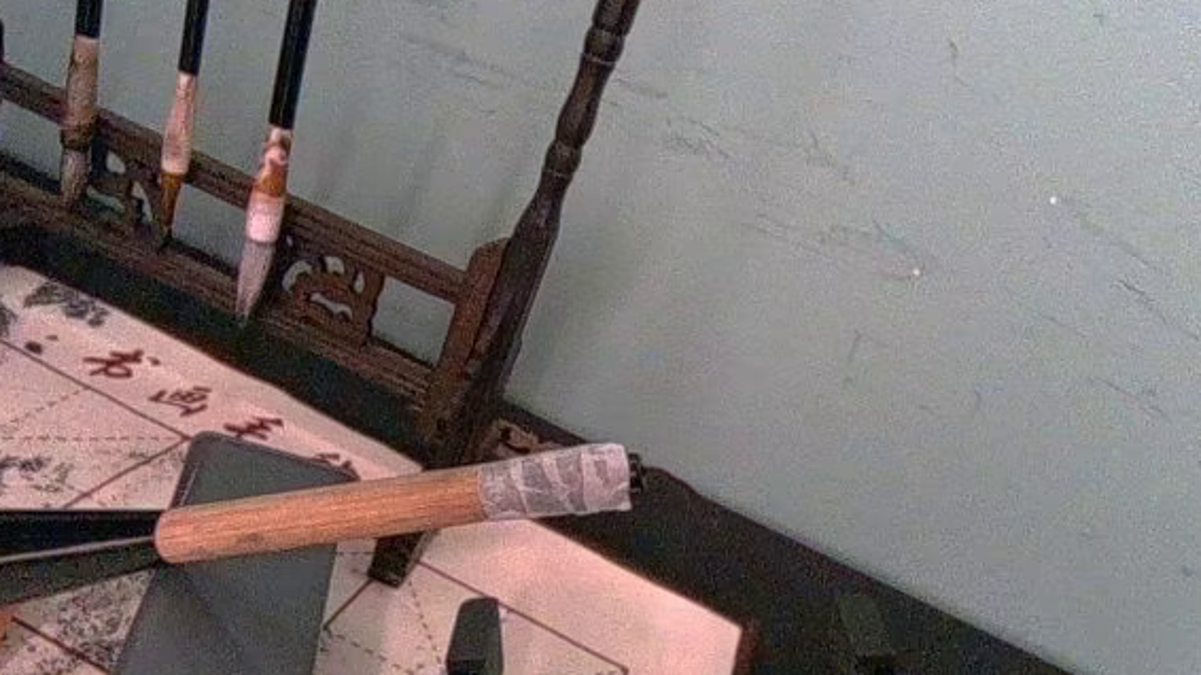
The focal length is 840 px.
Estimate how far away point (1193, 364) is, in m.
0.364
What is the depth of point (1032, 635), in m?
0.429
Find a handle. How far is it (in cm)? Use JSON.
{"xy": [576, 480], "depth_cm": 18.0}
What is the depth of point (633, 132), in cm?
39.4
